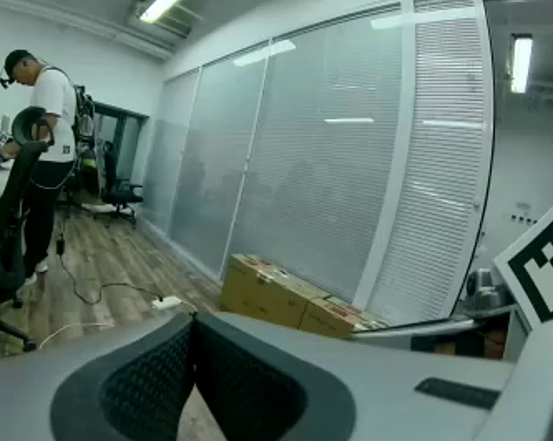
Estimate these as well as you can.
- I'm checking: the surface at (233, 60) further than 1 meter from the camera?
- Yes
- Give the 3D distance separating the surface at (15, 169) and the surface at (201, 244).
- 2.08 meters
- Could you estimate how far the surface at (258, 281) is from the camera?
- 1.69 meters
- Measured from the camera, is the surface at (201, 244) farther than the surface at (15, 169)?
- Yes
